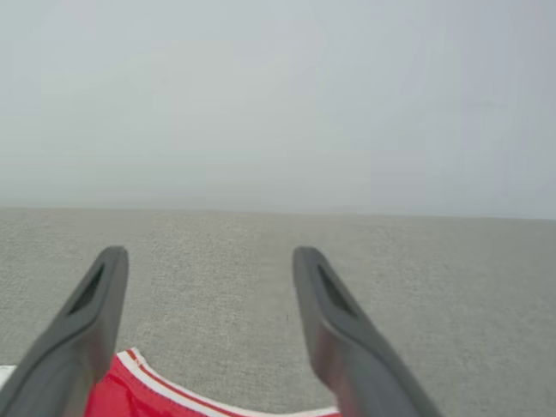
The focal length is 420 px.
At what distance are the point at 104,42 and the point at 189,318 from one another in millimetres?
424

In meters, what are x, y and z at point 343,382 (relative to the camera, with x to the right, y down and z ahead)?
(0.012, 0.032, 0.079)

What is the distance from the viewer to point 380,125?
59.1cm

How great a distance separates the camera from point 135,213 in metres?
0.483

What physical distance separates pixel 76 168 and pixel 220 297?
441 millimetres

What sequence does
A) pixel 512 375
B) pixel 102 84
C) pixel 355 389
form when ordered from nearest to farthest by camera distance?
pixel 355 389
pixel 512 375
pixel 102 84

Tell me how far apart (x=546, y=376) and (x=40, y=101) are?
0.668 m

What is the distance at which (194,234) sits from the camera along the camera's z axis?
43.0 cm

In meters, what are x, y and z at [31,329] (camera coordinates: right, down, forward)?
(-0.195, 0.096, 0.301)

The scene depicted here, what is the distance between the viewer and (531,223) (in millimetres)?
473

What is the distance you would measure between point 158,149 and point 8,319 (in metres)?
0.365

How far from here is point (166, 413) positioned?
0.240 m

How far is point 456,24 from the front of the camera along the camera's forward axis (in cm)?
53.1

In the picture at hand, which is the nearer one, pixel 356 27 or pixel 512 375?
pixel 512 375

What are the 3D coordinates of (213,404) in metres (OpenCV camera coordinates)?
(-0.040, 0.122, 0.252)

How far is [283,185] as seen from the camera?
0.643 meters

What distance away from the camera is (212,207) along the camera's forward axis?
66.9cm

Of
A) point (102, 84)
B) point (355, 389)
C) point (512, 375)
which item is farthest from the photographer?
point (102, 84)

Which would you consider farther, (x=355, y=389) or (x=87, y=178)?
(x=87, y=178)

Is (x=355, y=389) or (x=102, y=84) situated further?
(x=102, y=84)

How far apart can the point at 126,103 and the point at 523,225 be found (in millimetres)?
508

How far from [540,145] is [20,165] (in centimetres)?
76.2

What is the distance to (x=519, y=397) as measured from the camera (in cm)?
27.1
